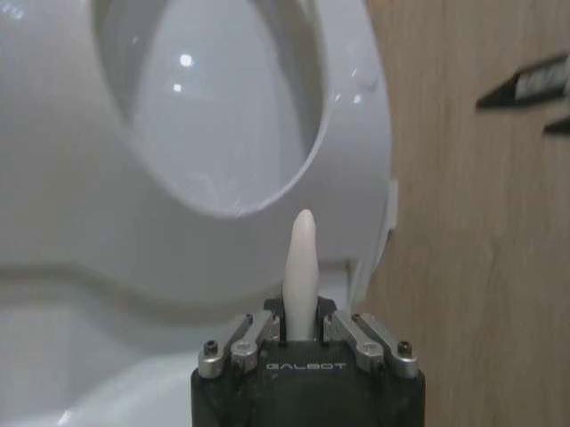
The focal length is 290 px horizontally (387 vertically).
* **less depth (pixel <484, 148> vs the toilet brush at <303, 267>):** toilet brush at <303, 267>
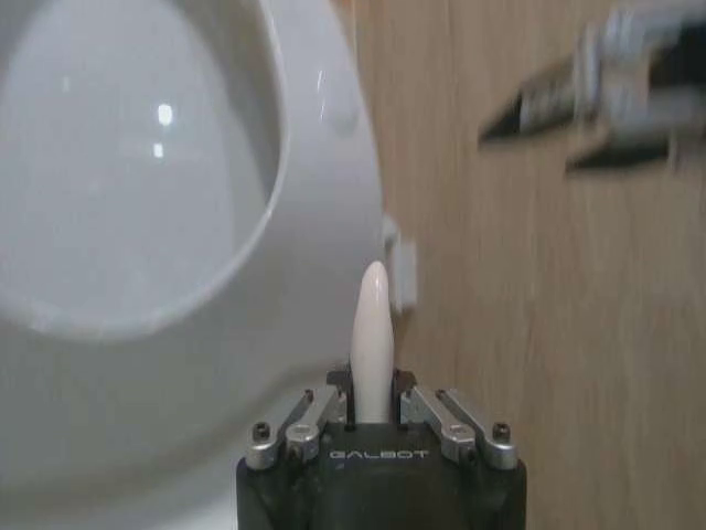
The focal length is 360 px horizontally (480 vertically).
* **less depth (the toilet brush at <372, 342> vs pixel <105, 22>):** toilet brush at <372, 342>
